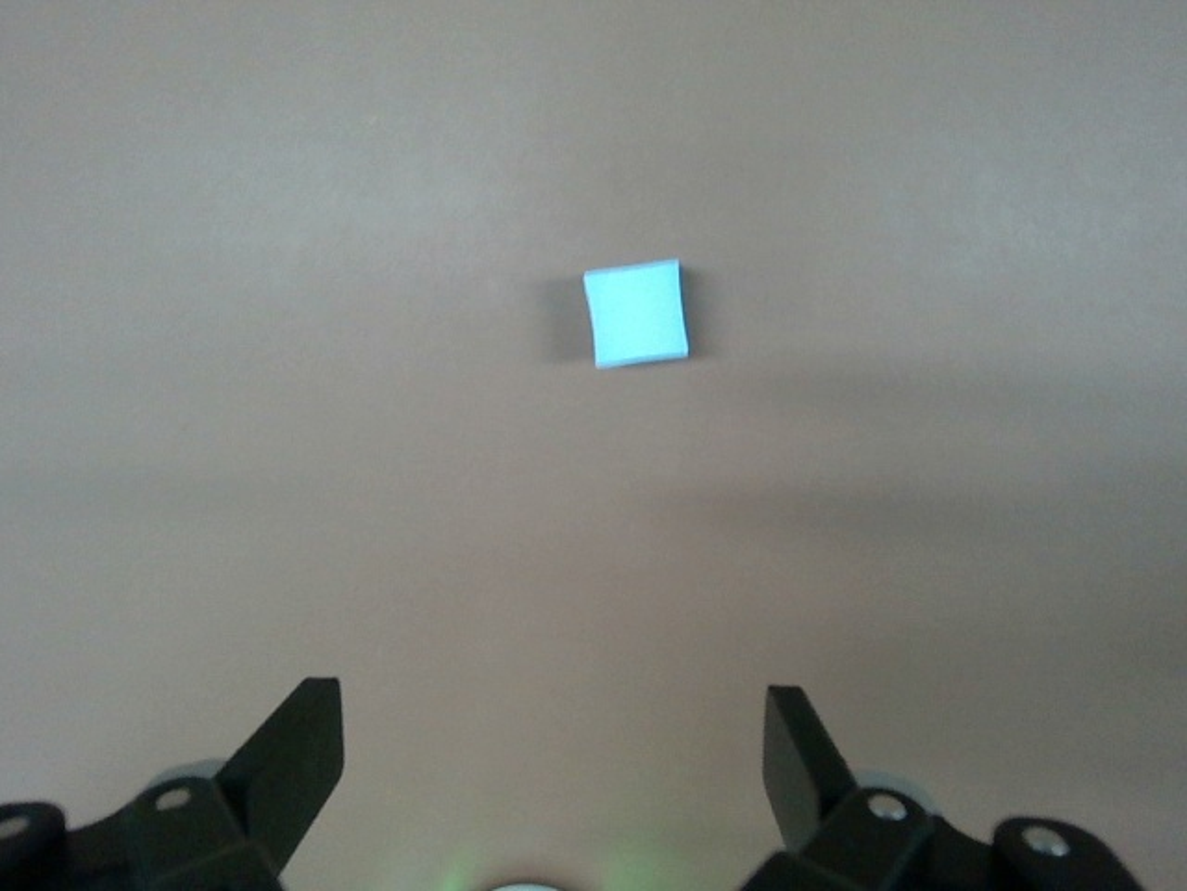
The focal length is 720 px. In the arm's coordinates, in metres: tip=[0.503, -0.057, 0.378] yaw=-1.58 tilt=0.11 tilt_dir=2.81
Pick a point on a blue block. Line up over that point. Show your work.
Blue block: at (635, 312)
Where the gripper would land: (603, 438)
Gap right in the picture ≈ 0.024 m
Gap up in the picture ≈ 0.091 m
Picture right, in the arm's axes = (cos(yaw), sin(yaw)) = (cos(-1.58), sin(-1.58)) = (-0.009, -1.000)
Picture up, in the arm's axes = (-sin(yaw), cos(yaw)) = (1.000, -0.009)
Move = gap right · picture right + gap up · picture up = 0.024 · (-0.009, -1.000) + 0.091 · (1.000, -0.009) = (0.091, -0.025) m
Goal = tip + move = (0.503, -0.057) + (0.091, -0.025) = (0.594, -0.082) m
Length of the move = √(0.091² + (-0.025)²) = 0.094 m
Lined up to begin with (within 0.02 m)? 0.094 ≥ 0.02, so no
